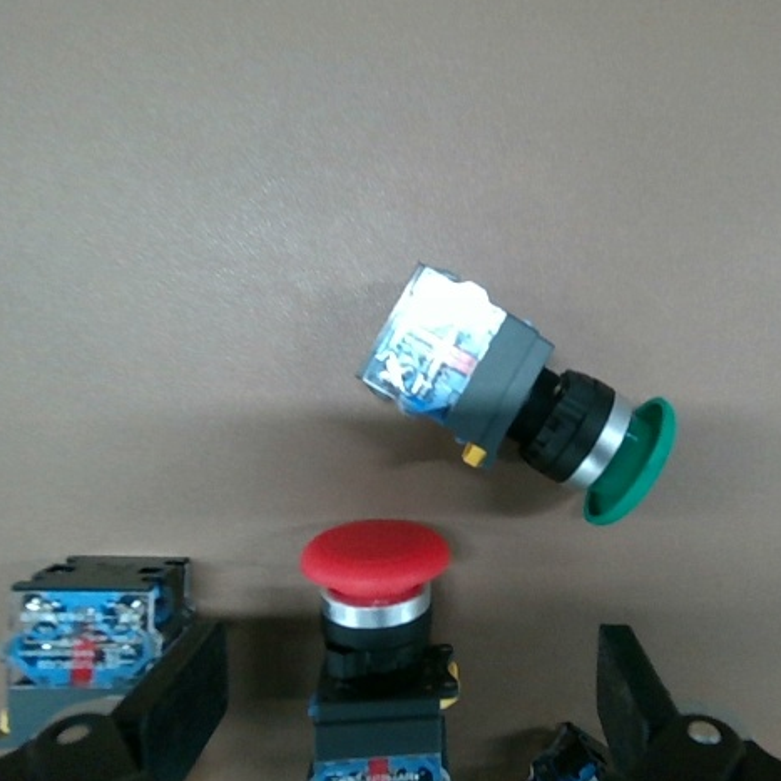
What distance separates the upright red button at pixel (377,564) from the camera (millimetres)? about 166 millimetres
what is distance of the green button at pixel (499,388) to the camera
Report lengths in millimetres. about 165 millimetres
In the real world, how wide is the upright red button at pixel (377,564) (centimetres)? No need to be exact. about 4 centimetres
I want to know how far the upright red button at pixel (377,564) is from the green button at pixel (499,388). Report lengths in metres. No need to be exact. about 0.05 metres
